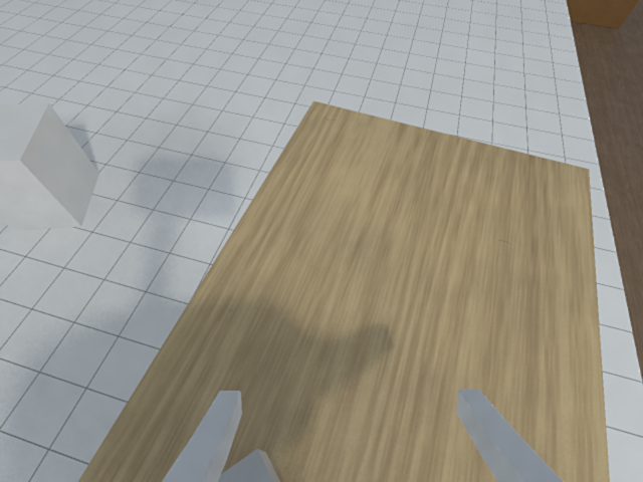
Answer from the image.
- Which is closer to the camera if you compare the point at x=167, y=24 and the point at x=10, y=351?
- The point at x=10, y=351.
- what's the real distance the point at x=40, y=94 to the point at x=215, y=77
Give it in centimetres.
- ~14.4 cm.
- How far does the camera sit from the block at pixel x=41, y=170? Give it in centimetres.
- ~19.3 cm.
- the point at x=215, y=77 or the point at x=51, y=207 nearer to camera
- The point at x=51, y=207.
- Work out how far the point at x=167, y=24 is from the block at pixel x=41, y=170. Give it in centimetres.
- ~25.1 cm.
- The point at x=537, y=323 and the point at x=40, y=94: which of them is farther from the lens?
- The point at x=40, y=94.
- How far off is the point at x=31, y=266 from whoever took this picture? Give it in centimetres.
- ~20.9 cm.
